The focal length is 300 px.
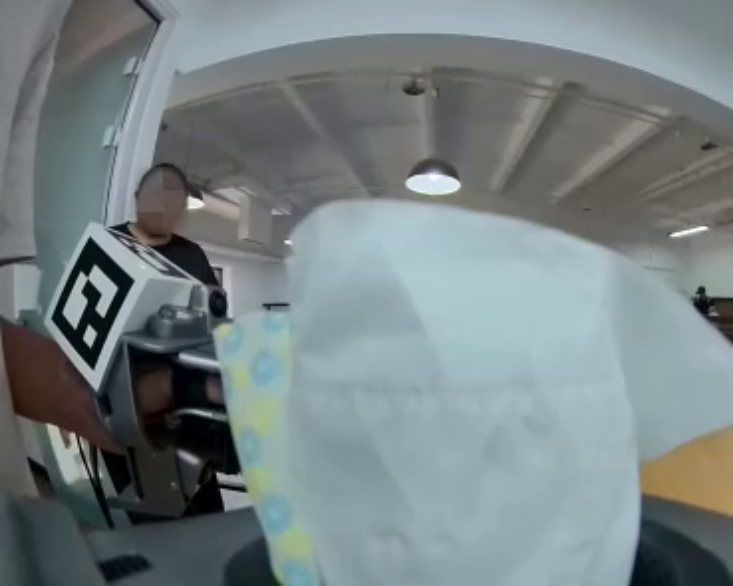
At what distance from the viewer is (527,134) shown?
3.73m

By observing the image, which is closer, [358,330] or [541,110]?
[358,330]

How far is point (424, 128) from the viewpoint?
397.1cm

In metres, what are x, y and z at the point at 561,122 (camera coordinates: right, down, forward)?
(2.443, -2.502, 3.323)

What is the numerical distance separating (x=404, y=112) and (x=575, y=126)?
92.62 inches

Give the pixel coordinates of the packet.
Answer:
(475, 471)

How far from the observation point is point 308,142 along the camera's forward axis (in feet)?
14.22

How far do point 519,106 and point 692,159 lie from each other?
9.314ft

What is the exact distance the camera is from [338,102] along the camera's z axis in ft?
11.57

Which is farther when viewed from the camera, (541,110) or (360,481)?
(541,110)

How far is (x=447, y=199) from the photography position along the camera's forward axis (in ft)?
20.04

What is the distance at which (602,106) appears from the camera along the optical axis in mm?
2604

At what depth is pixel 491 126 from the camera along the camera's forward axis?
3831 millimetres

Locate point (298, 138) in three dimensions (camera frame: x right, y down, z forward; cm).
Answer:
(-101.9, -214.3, 423.9)

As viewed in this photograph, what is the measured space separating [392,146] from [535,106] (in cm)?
211.5

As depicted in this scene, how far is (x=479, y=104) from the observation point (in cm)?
341.9

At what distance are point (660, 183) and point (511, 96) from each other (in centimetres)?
332.9
